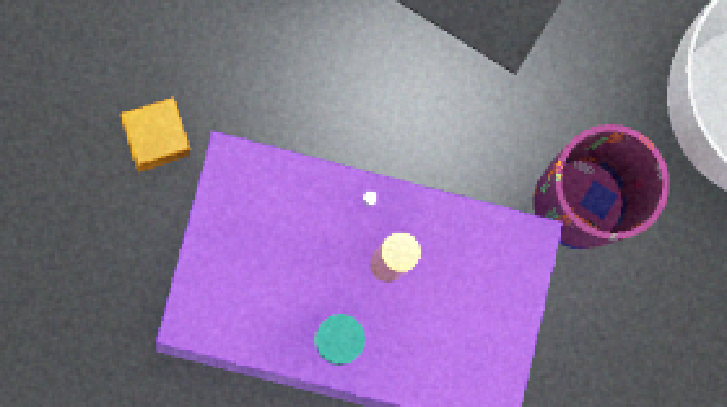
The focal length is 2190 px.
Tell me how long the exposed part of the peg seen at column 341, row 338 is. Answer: 1.0 cm.
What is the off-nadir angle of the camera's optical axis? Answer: 9 degrees.
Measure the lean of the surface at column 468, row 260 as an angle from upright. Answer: 90 degrees.
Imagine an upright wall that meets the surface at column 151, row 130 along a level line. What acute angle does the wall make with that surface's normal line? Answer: 0 degrees.
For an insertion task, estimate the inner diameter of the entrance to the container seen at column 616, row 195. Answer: 3.8 cm.
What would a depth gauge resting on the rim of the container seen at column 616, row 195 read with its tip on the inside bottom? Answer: 6.1 cm.
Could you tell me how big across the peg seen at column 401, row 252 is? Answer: 1.4 cm.
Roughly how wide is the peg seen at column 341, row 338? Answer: 1.8 cm.
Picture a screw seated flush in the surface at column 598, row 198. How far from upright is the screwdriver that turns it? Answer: 0 degrees.
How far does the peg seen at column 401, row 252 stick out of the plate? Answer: 4.4 cm.
